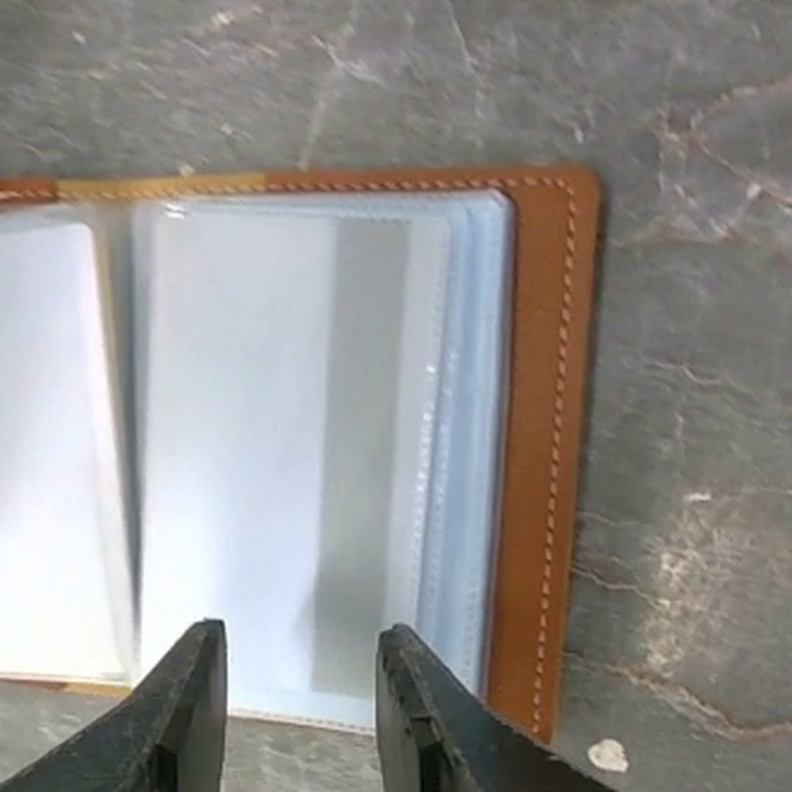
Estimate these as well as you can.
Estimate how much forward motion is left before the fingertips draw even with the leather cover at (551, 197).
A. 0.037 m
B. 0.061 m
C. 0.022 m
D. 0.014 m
B
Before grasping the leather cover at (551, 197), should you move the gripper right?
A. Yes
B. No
A
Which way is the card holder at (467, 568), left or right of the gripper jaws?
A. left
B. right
B
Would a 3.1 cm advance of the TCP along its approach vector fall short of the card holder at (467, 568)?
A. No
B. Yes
A
